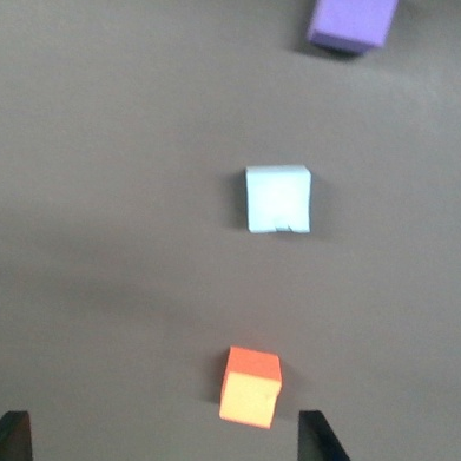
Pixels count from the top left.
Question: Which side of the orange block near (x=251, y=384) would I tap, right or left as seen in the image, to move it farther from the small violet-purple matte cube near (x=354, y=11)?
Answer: right

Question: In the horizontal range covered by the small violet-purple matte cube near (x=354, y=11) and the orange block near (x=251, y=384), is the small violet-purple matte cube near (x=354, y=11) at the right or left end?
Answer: right

